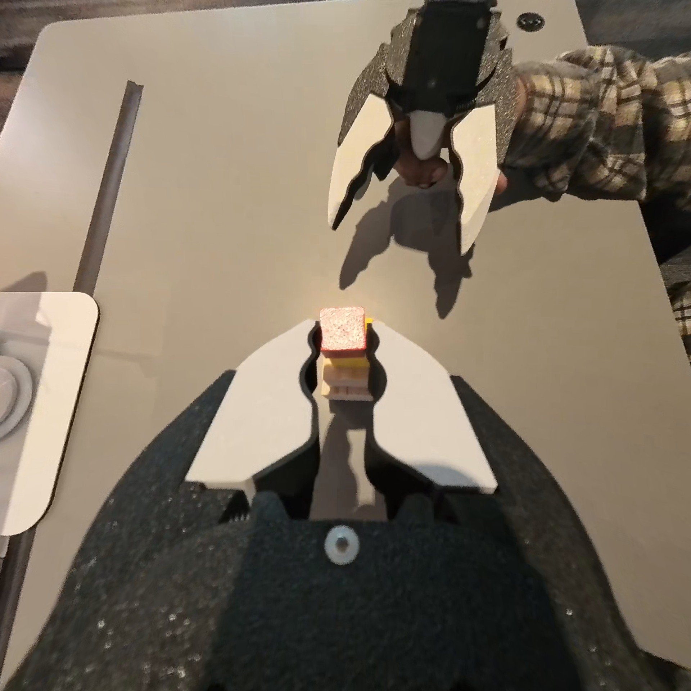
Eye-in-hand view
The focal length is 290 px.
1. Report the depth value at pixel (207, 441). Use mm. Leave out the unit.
71
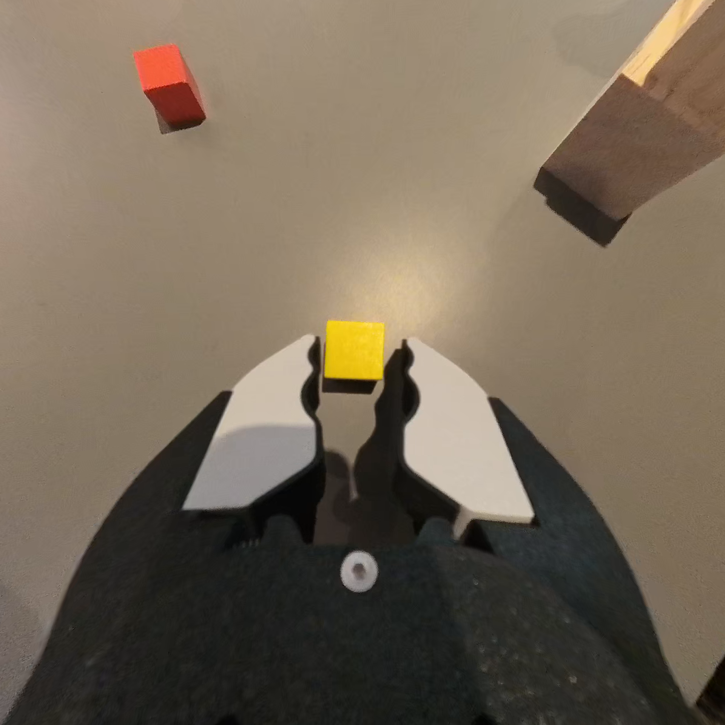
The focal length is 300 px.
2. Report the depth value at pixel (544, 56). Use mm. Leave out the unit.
171
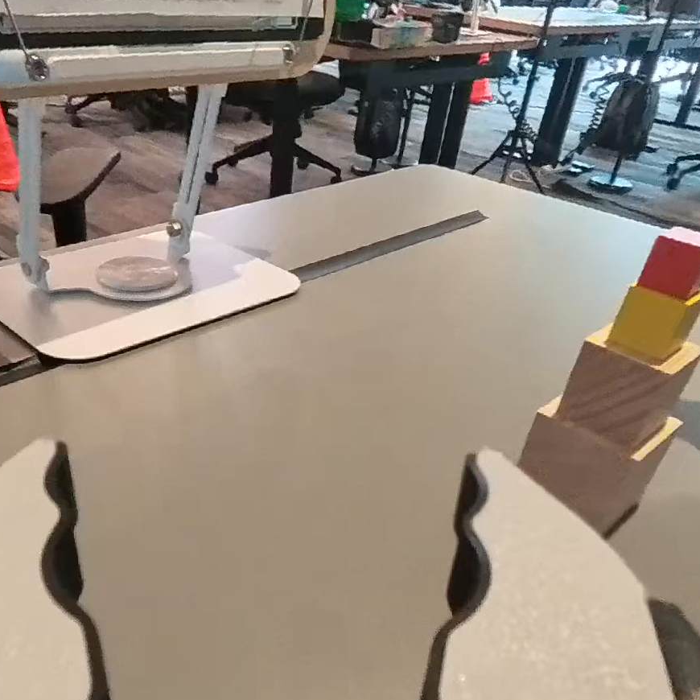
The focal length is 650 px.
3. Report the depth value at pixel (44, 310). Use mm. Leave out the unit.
455
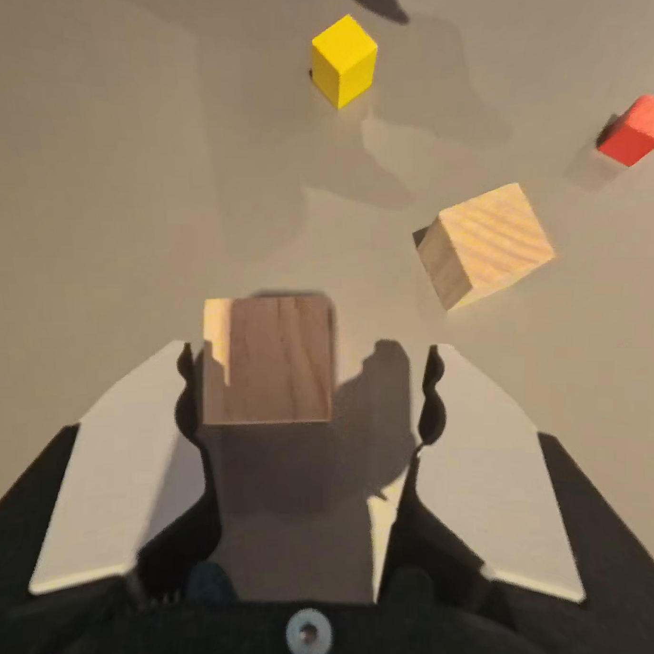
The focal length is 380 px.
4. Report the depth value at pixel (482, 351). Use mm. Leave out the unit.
205
